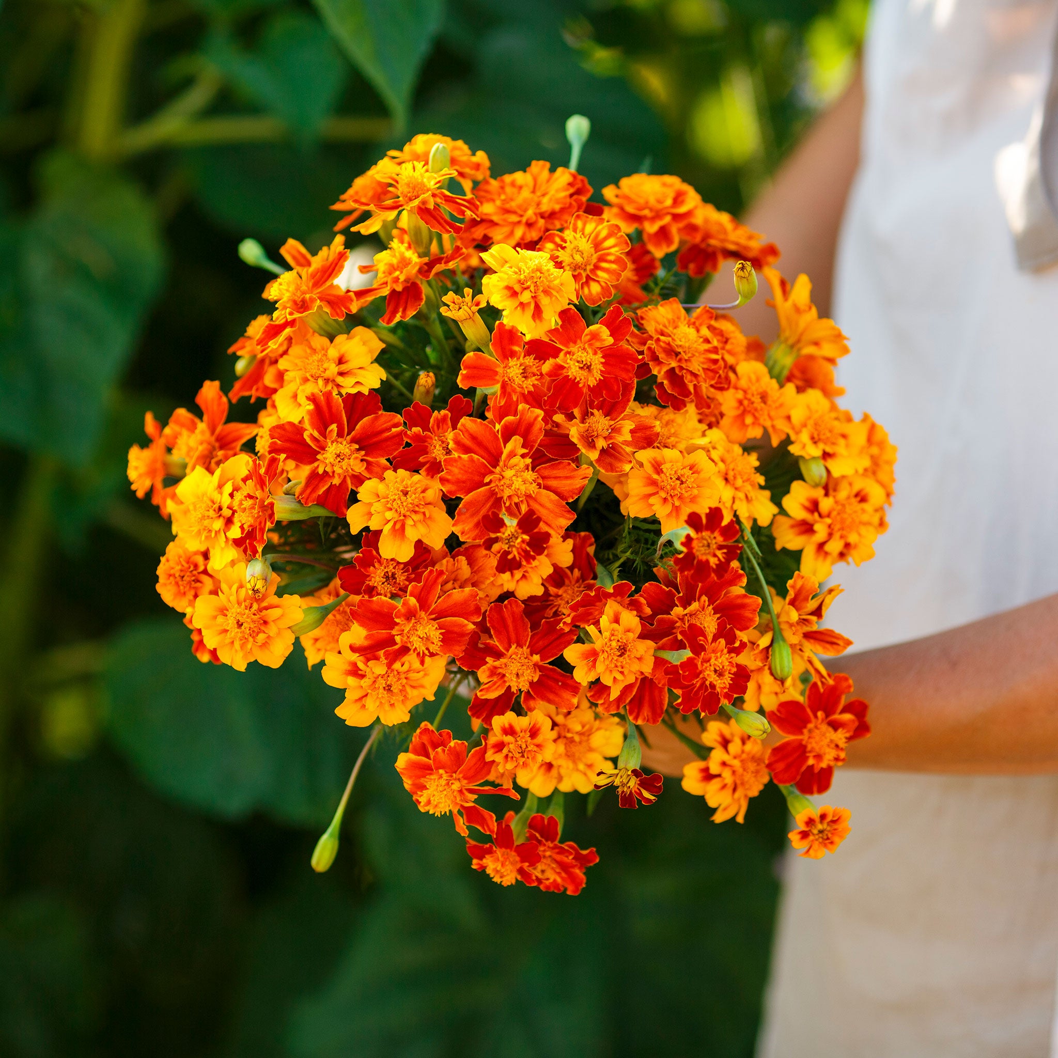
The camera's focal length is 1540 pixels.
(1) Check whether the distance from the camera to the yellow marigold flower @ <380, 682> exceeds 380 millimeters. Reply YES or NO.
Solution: YES
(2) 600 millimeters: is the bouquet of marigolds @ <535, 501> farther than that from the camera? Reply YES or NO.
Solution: NO
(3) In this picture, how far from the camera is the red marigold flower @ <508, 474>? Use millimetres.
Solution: It's roughly 470 millimeters from the lens.
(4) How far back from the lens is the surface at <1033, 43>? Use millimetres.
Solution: Around 700 millimeters.
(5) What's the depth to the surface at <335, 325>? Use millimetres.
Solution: 531 millimeters, roughly.
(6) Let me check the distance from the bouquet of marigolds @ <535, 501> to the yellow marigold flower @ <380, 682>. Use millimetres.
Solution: Roughly 76 millimeters in a straight line.
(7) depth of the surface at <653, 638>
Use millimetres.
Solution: 489 millimeters from the camera.
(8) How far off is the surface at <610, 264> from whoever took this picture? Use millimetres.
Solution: It's 502 millimeters away.
